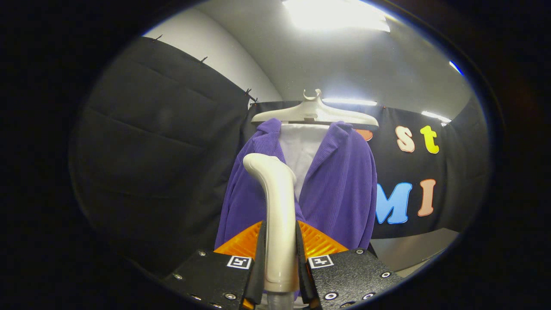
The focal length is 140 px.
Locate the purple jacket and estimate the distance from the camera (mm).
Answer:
(340, 189), 247 mm

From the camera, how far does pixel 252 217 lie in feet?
0.911

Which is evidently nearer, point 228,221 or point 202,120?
point 228,221

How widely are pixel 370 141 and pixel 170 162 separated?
118.8cm

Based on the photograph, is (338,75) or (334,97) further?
(334,97)

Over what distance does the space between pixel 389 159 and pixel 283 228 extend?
35.89 inches

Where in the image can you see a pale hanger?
(316,113)

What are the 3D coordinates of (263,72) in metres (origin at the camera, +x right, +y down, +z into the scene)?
(-0.309, -1.799, 2.052)

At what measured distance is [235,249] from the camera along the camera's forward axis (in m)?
0.075

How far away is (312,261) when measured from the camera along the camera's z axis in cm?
5.7

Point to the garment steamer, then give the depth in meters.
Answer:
[277, 206], 0.126 meters

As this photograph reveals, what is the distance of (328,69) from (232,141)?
6.812 ft

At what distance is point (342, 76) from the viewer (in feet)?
5.955

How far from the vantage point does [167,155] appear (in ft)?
1.799

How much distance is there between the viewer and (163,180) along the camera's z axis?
0.524 metres

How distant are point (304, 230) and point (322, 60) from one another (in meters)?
2.434

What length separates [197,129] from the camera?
28.37 inches

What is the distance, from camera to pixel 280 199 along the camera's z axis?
13.3cm

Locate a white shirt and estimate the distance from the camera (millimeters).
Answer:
(301, 150), 315 millimeters

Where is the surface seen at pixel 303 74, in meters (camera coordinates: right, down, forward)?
(0.410, -1.740, 2.031)

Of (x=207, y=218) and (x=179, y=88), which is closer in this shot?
(x=179, y=88)
